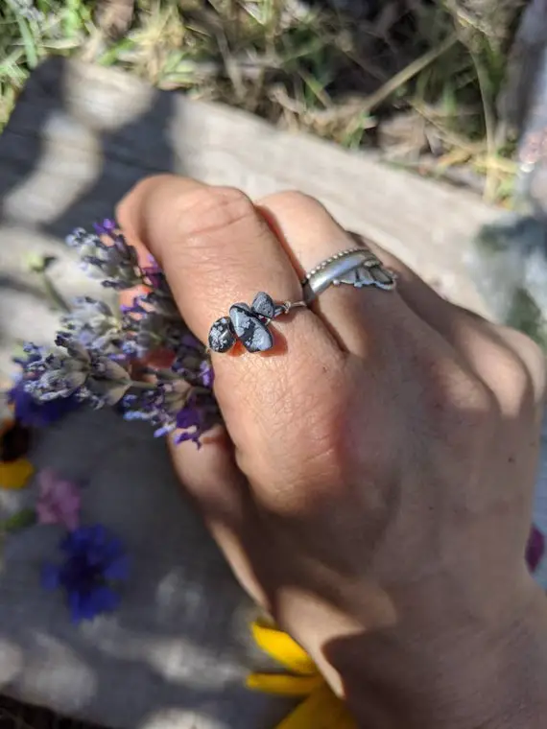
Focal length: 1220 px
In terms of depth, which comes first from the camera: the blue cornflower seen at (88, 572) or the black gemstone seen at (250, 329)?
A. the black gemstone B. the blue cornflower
A
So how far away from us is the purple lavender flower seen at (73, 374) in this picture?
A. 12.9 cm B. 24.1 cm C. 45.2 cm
B
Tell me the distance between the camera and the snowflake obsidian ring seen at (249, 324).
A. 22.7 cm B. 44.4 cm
A
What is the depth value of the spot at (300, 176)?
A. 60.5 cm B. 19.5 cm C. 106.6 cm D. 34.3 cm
D
